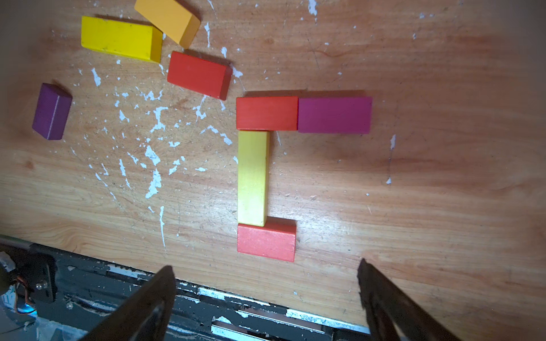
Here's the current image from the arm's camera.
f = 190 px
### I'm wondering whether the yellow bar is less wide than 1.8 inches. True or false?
true

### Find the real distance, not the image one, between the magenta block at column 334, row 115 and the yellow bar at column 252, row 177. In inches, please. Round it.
4 inches

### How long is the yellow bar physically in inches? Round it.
3 inches

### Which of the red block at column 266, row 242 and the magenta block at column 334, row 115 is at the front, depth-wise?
the magenta block

